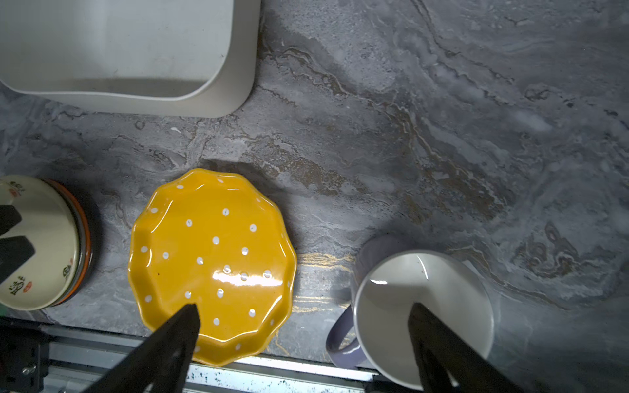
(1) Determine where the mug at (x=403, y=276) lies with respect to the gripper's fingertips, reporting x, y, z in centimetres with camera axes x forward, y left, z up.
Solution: 13.3, -10.4, -3.2
